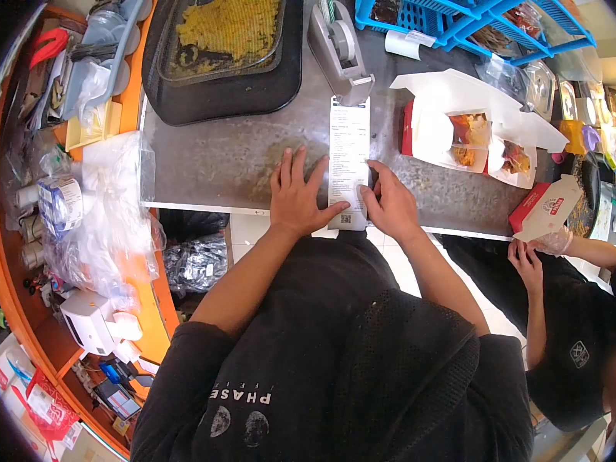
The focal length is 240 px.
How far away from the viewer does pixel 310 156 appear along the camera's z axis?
450 mm

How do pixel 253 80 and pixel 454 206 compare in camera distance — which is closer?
pixel 253 80

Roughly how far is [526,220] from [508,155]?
0.176m

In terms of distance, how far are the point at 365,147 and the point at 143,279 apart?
24.41 inches

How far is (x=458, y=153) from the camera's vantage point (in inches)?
15.57

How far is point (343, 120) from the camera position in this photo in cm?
42.9

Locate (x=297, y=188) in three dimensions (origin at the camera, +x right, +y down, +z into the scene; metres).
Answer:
(-0.019, -0.078, 0.437)

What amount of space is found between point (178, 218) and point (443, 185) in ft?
4.266

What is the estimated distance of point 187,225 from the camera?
1210 millimetres

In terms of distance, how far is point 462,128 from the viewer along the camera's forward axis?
1.212ft

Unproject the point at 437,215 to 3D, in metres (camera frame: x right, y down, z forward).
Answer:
(0.290, -0.036, 0.477)

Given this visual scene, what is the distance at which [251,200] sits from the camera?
47.7cm

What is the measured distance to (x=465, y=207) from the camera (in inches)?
18.43

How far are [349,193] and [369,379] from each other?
362mm

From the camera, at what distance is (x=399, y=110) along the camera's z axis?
0.415 meters

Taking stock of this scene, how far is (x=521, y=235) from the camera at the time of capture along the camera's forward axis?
0.412 metres

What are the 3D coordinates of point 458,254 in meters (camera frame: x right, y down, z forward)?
(0.770, 0.122, 1.042)

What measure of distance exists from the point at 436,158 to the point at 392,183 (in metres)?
0.150

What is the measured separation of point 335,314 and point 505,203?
548 millimetres
